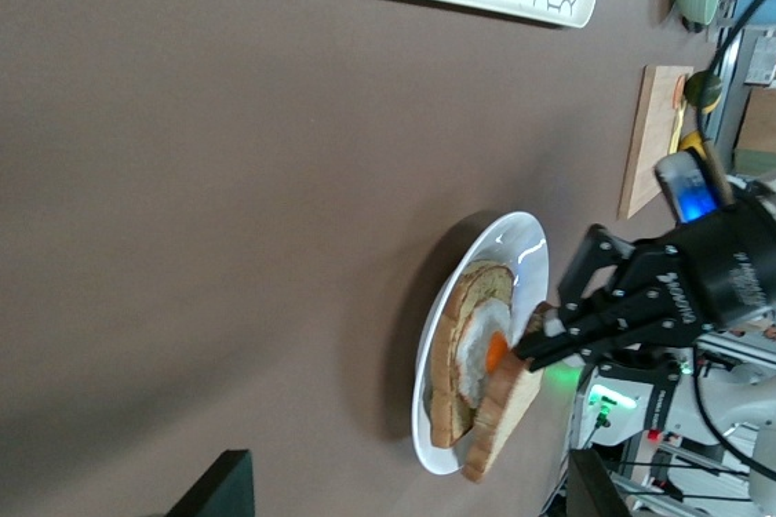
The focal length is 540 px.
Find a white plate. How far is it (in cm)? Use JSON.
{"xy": [513, 240], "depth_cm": 45.0}
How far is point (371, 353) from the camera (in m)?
0.35
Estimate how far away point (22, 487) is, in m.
0.18
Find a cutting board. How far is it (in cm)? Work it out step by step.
Position in the image: (656, 108)
Edge pixels: (628, 216), (669, 66)
Size in pixels = sqrt((669 - 628)^2 + (216 - 66)^2) = 156 px
Physical size: about 24.7 cm
Depth = focal length * physical size / size in pixels = 540 * 24.7 / 156 = 85.5 cm
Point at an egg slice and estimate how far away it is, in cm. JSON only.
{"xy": [483, 346], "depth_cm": 43.3}
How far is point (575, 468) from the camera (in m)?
0.14
